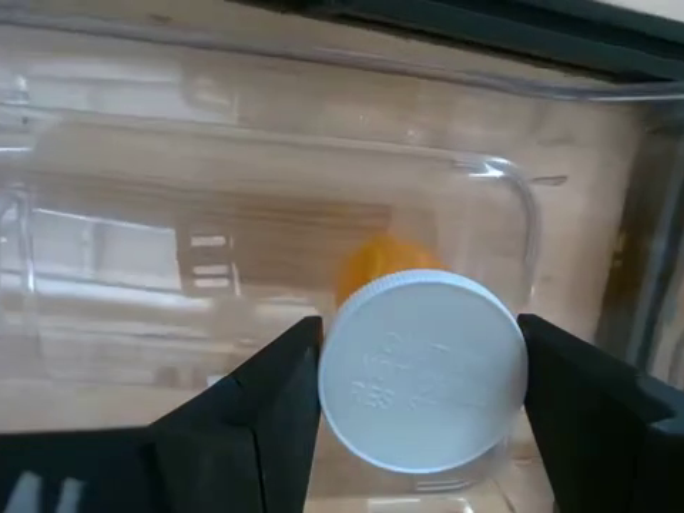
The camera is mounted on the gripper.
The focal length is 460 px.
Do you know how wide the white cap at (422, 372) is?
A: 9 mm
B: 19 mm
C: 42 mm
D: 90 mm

C

